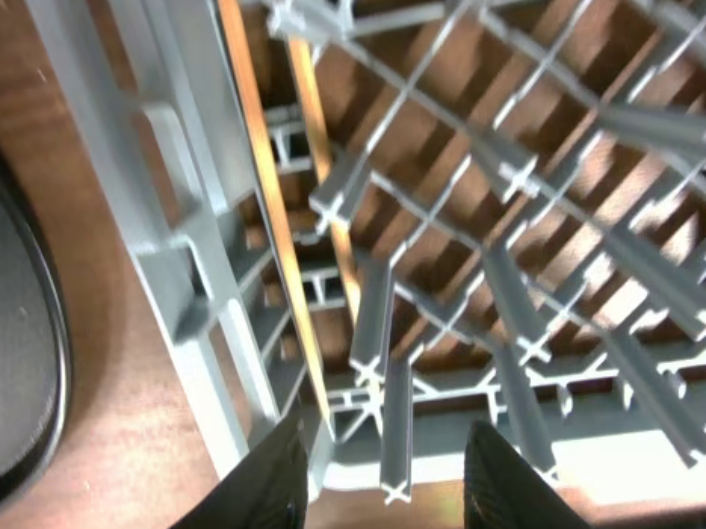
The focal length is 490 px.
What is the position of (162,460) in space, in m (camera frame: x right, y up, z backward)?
(-0.119, -0.123, -0.312)

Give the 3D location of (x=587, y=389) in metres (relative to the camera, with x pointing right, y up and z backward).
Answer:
(0.126, -0.067, -0.257)

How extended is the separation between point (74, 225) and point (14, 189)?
0.032 metres

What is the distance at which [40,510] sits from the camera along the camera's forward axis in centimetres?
34.5

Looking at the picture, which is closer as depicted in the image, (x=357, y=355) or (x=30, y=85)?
(x=357, y=355)

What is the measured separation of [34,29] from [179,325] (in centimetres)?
16.6

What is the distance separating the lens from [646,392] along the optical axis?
0.619 feet

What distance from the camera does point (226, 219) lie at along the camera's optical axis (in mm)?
202

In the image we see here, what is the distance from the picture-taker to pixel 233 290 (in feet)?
0.605

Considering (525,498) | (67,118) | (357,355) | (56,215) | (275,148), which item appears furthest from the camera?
(56,215)

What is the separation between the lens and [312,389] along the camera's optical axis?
261 millimetres

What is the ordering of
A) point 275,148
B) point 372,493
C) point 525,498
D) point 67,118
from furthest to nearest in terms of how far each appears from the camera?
1. point 372,493
2. point 67,118
3. point 275,148
4. point 525,498

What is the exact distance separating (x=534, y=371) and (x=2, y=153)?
285mm

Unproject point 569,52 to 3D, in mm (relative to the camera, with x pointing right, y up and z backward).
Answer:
(90, 88, -198)

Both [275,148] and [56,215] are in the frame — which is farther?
[56,215]

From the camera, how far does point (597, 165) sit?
21.5 cm

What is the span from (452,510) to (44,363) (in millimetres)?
259

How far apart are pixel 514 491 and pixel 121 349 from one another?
0.879 ft

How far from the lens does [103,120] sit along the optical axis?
13.0 cm

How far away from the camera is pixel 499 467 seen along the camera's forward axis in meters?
0.071

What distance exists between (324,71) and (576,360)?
0.187 metres

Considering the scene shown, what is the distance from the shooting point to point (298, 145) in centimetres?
21.4

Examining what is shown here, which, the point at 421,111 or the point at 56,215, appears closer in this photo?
the point at 421,111
